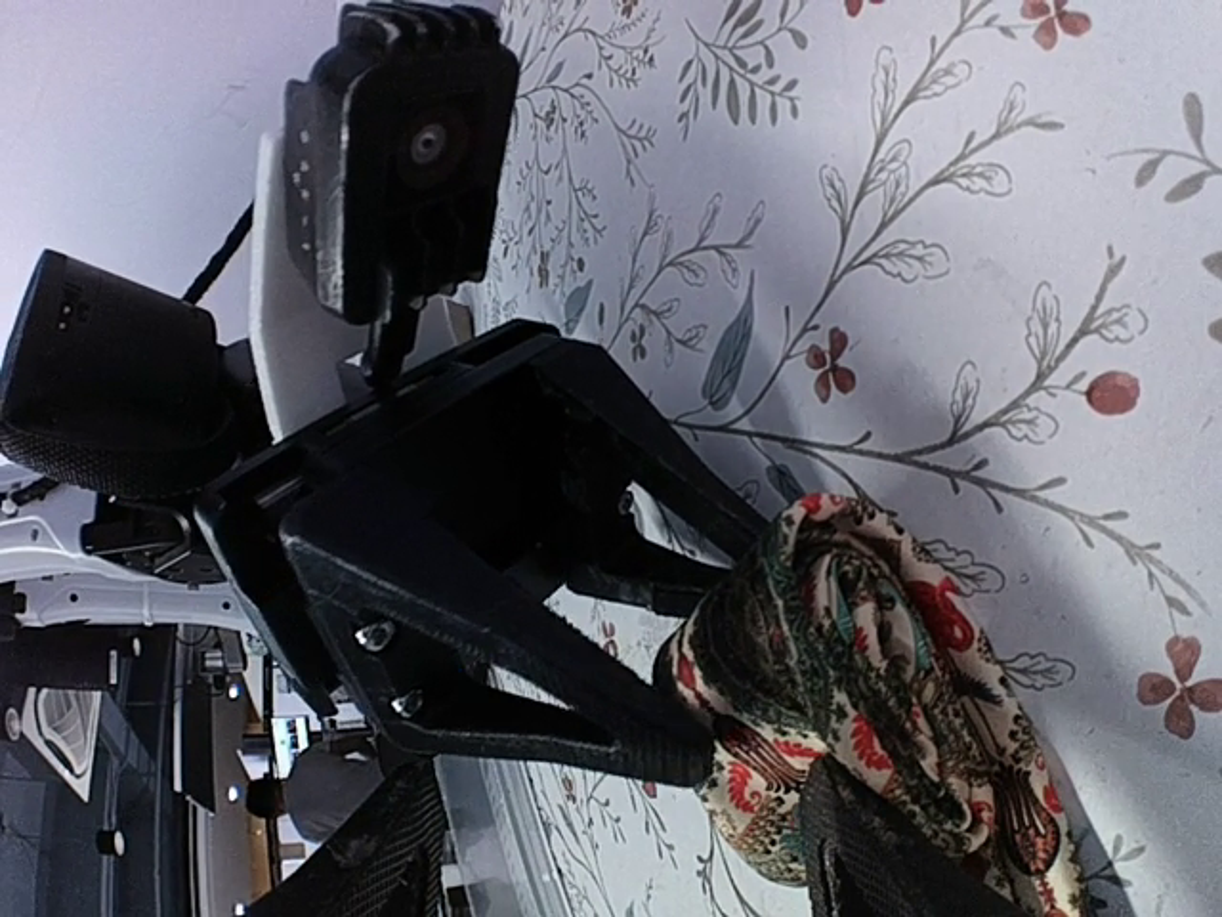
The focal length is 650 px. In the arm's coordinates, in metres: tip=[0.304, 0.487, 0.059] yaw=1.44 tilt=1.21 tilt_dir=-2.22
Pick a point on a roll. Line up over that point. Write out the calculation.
Roll: at (879, 650)
Spot straight below the gripper: (663, 778)
Error right in the image ≈ 0.024 m
Error up in the image ≈ 0.023 m
Image right, in the arm's axes = (cos(yaw), sin(yaw)) = (cos(1.44), sin(1.44)) = (0.130, 0.991)
Image up, in the arm's axes = (-sin(yaw), cos(yaw)) = (-0.991, 0.130)
Move = error right * image right + error up * image up = 0.024 * (0.130, 0.991) + 0.023 * (-0.991, 0.130) = (-0.020, 0.027) m
New position = tip + move = (0.304, 0.487) + (-0.020, 0.027) = (0.284, 0.514) m
Length of the move = sqrt((-0.020)^2 + 0.027^2) = 0.034 m
Lined up to begin with (within 0.02 m)? 0.034 >= 0.02, so no
